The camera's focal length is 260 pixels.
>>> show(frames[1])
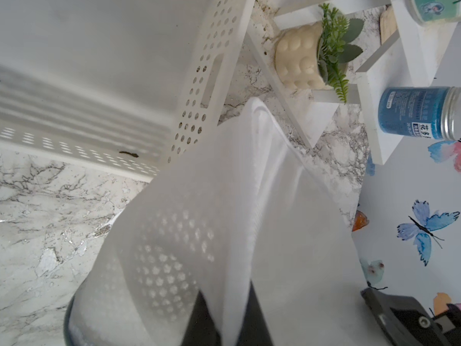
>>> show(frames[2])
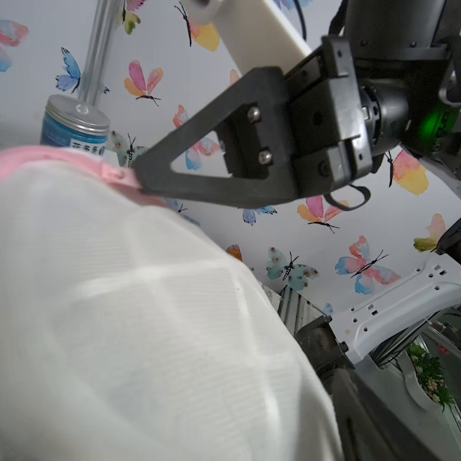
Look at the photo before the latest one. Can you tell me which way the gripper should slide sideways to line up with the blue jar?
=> right
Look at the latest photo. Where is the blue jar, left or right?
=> left
